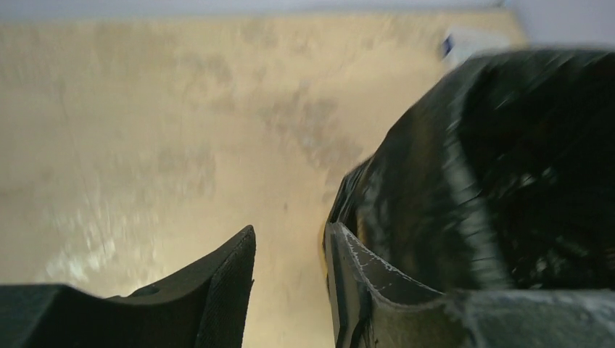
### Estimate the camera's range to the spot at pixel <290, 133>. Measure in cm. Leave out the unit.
46.9

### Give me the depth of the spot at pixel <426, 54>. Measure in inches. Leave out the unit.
23.6

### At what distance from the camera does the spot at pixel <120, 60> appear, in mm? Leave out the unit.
440

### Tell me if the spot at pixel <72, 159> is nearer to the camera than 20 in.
yes

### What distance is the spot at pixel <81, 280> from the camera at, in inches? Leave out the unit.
13.5

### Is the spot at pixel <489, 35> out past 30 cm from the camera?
yes

